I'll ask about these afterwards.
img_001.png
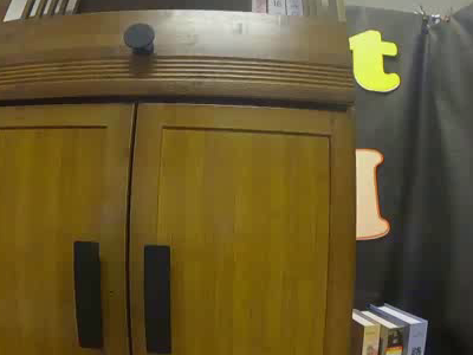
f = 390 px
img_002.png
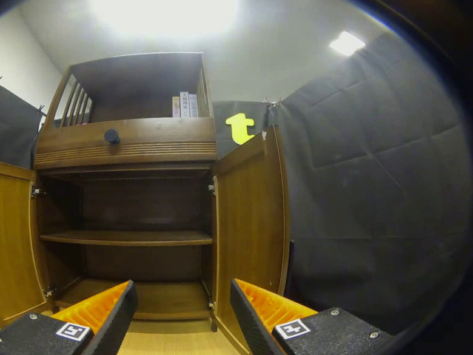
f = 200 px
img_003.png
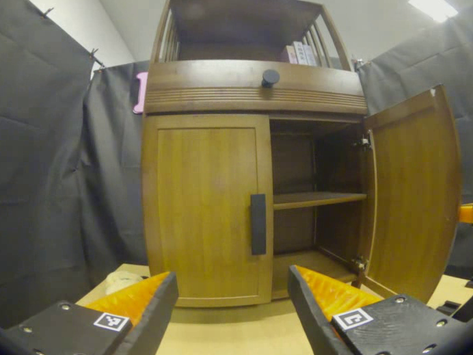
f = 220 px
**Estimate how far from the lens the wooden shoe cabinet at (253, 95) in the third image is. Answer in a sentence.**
Measured from the camera, the wooden shoe cabinet at (253, 95) in the third image is 0.451 metres away.

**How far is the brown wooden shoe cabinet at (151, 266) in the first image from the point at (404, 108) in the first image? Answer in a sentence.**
The brown wooden shoe cabinet at (151, 266) in the first image and the point at (404, 108) in the first image sit about 1.206 metres from each other.

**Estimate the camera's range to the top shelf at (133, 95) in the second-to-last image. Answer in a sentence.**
Looking through the camera, the top shelf at (133, 95) in the second-to-last image is about 0.844 metres away.

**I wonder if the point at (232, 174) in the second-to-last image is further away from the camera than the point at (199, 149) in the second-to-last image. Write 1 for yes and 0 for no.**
0

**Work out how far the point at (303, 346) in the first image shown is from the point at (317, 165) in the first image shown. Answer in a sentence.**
The direct distance between the point at (303, 346) in the first image shown and the point at (317, 165) in the first image shown works out to 0.261 metres.

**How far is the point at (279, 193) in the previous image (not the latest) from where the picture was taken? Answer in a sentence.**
The distance from the camera to the point at (279, 193) in the previous image (not the latest) is 0.273 metres.

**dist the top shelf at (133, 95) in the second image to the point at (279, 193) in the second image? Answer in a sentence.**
From the top shelf at (133, 95) in the second image to the point at (279, 193) in the second image it is 0.964 metres.

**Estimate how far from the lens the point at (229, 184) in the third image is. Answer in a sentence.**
The distance from the camera to the point at (229, 184) in the third image comes out to 0.442 metres.

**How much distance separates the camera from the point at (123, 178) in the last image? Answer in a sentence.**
Along the camera's viewing axis, the point at (123, 178) in the last image is 1.173 metres out.

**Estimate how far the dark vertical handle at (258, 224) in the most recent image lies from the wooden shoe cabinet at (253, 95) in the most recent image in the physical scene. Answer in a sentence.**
Measured in 3D, the distance from the wooden shoe cabinet at (253, 95) in the most recent image to the dark vertical handle at (258, 224) in the most recent image is 0.314 metres.

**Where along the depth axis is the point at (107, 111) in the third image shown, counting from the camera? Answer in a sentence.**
The camera sees the point at (107, 111) in the third image shown at a depth of 1.153 metres.

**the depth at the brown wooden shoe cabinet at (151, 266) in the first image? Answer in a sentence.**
Relative to the camera, the brown wooden shoe cabinet at (151, 266) in the first image sits at a depth of 0.411 metres.

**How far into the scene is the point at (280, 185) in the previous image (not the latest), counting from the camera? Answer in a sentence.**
Along the camera's viewing axis, the point at (280, 185) in the previous image (not the latest) is 0.271 metres out.

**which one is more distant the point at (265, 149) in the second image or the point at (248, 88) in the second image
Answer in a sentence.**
Of the pair the point at (265, 149) in the second image and the point at (248, 88) in the second image, the one farther out is the point at (248, 88) in the second image.

